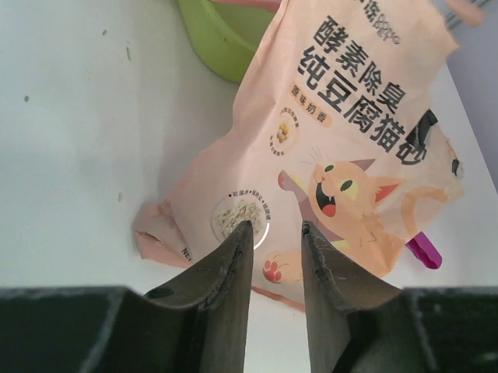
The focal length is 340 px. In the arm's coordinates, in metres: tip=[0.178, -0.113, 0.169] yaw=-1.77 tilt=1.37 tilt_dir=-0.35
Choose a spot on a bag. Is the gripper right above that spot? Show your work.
Bag: at (318, 159)
Where the gripper would land: (163, 282)
Offset right in the picture ≈ 0.088 m
Offset up in the picture ≈ 0.095 m
Picture right, in the arm's axes = (cos(yaw), sin(yaw)) = (cos(-1.77), sin(-1.77)) = (-0.198, -0.980)
Picture up, in the arm's axes = (-sin(yaw), cos(yaw)) = (0.980, -0.198)
Move = offset right × picture right + offset up × picture up = 0.088 × (-0.198, -0.980) + 0.095 × (0.980, -0.198) = (0.076, -0.105) m
Target = tip + move = (0.178, -0.113) + (0.076, -0.105) = (0.254, -0.218) m
Length of the move = √(0.076² + (-0.105)²) = 0.130 m
Lined up (within 0.02 m)? 0.130 ≥ 0.02, so no
